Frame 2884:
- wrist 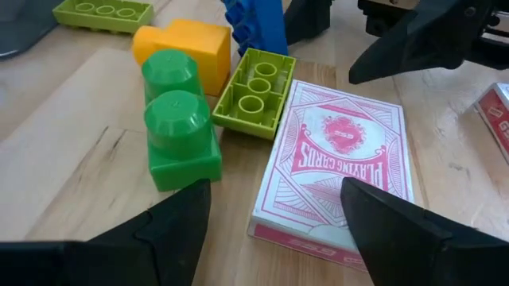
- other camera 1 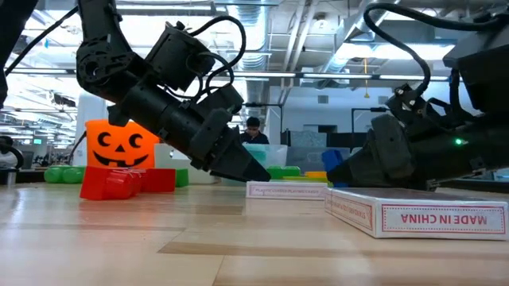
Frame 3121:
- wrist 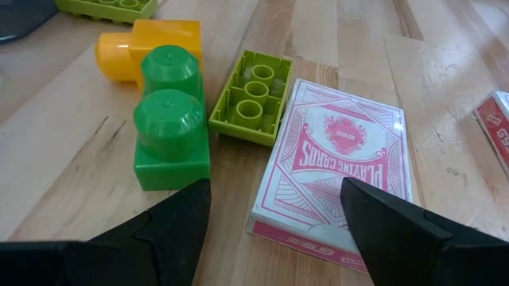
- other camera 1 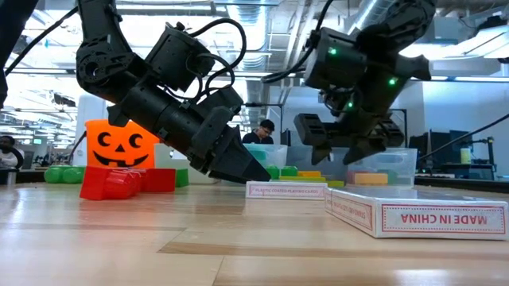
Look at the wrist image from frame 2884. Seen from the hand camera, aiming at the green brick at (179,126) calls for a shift up.
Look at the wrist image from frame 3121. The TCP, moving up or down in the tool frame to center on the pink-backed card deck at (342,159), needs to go 0.01 metres up.
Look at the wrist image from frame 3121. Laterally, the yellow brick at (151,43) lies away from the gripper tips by 0.06 metres left.
